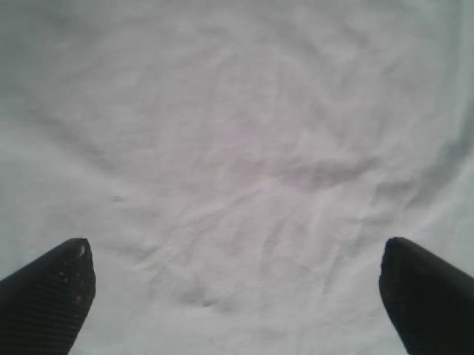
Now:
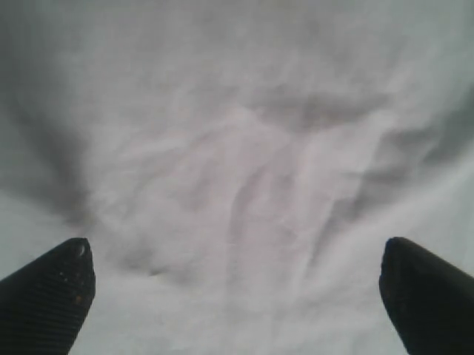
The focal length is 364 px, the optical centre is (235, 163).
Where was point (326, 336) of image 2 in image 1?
[339, 349]
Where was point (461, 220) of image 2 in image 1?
[443, 251]
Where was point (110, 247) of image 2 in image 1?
[173, 286]
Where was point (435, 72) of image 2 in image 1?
[414, 137]
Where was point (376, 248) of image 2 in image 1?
[375, 277]
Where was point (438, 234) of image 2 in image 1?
hidden
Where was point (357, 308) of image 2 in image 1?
[363, 326]
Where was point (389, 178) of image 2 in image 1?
[383, 221]
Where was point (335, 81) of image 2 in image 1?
[336, 151]
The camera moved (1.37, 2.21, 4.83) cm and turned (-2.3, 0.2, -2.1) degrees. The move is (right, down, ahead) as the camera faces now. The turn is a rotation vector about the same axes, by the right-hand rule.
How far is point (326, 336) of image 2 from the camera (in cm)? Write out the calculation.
Same point in image 1: (339, 349)
Lens distortion: small
Without the rotation = (339, 349) rotated by (2.3, -0.2, 2.1) degrees = (329, 334)
Shift in x = 329 − 326 = 3 px, too small to triangulate
Depth by eye ≈ 17.8 cm
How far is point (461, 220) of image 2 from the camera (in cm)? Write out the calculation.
Same point in image 1: (443, 251)
Lens distortion: small
Without the rotation = (443, 251) rotated by (2.3, -0.2, 2.1) degrees = (436, 243)
Shift in x = 436 − 461 = -25 px
Pixels from centre = 436 − 235 = 201 px
Depth = (focal length × move right − pixels from centre × move ahead) ÷ shift = (364 × 1.37 − 201 × 4.83) ÷ (-25) = (498.68 − 970.83) ÷ (-25) = -472.15 ÷ (-25) = 18.9 cm
